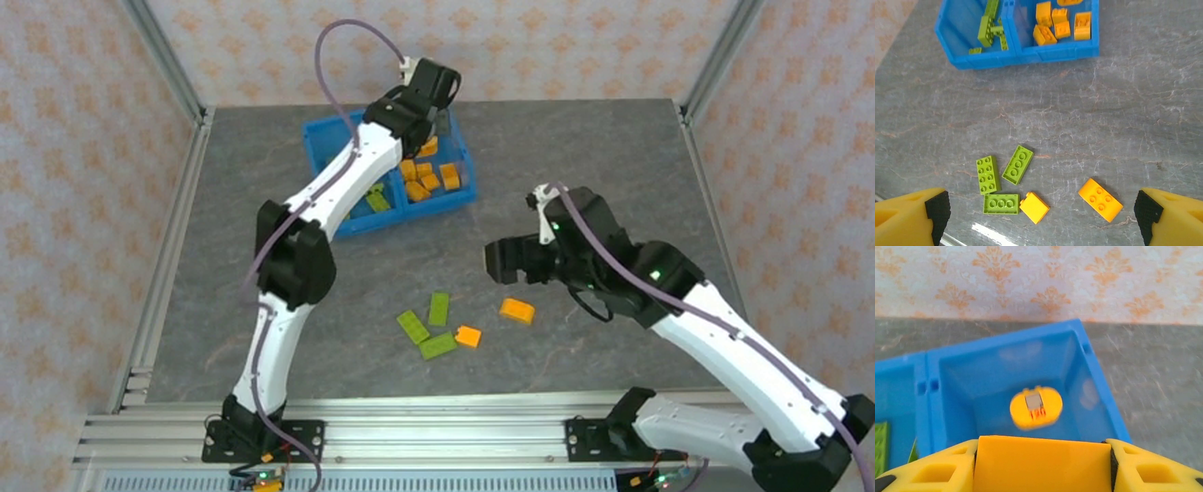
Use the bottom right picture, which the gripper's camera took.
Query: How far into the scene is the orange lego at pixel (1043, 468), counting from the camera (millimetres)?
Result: 73mm
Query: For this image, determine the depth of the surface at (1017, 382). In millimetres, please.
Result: 289mm
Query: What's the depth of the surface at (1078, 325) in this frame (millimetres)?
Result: 221mm
